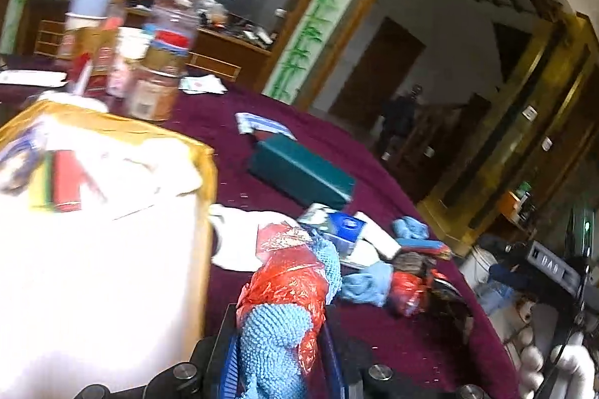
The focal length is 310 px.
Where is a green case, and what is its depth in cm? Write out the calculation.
Pixel: (280, 162)
Opposite edges: (256, 146), (347, 203)
Apparent span = √((347 - 256)² + (203 - 146)²) = 107 px
Physical span ≈ 14.4 cm
Depth = focal length · physical span / apparent span = 310 · 14.4 / 107 = 41.7 cm
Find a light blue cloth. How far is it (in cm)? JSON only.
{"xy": [408, 227], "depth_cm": 49.3}
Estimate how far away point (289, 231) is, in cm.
14.4
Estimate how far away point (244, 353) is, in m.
0.096
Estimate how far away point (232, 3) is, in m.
1.114
